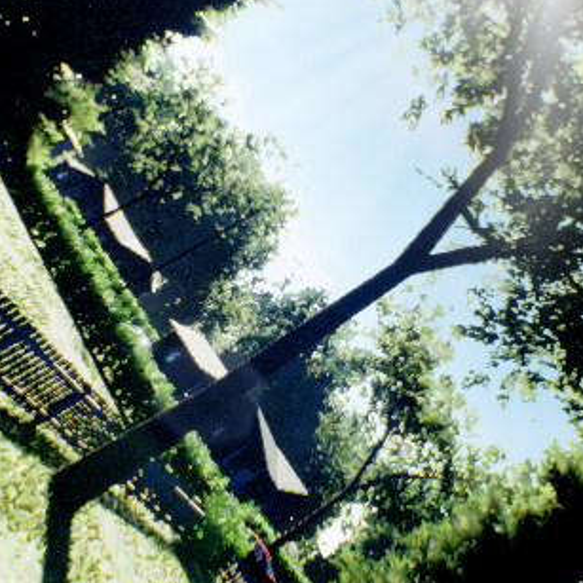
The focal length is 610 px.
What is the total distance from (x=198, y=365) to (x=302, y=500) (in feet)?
55.0

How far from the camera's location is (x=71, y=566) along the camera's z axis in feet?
30.8

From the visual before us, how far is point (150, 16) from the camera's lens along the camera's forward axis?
2933cm

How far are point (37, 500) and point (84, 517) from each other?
7.25ft

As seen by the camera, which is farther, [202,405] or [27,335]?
[202,405]

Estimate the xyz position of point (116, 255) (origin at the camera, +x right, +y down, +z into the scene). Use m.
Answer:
(-22.29, -4.54, 76.89)

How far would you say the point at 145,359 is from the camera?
2694 cm

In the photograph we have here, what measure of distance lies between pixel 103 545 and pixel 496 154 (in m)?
12.6

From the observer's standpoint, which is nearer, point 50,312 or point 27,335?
point 27,335

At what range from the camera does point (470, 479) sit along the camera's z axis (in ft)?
139

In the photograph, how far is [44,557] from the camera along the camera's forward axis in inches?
349

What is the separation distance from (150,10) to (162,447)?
2404cm

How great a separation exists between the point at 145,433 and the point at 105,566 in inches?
102

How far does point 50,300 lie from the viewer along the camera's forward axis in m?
24.3

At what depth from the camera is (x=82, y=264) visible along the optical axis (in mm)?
30492

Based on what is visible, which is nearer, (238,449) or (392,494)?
(392,494)

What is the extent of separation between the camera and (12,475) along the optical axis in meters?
9.48

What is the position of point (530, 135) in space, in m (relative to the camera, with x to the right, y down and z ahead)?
(7.00, -4.56, 17.97)

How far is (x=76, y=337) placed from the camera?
25.5 meters

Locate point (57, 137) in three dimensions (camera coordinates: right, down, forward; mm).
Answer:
(-12108, -7927, 31293)

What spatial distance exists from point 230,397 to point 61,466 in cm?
389

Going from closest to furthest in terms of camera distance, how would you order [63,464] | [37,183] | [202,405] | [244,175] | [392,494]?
[202,405], [63,464], [37,183], [392,494], [244,175]

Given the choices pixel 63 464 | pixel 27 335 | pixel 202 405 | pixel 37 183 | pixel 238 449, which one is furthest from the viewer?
pixel 238 449
